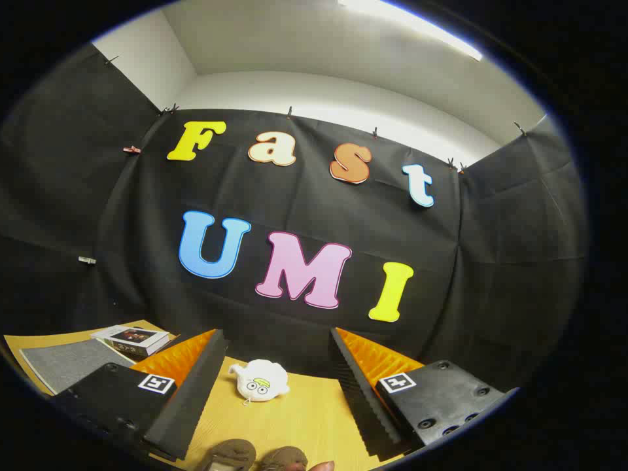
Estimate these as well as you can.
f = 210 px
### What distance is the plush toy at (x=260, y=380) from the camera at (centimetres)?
45.6 cm

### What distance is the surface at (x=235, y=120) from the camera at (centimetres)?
103.5 cm

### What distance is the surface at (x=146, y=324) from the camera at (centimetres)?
70.7 cm

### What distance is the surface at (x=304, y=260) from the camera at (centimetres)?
90.3 cm

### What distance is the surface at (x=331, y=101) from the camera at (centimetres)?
115.2 cm

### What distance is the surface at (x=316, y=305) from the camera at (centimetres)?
86.3 cm

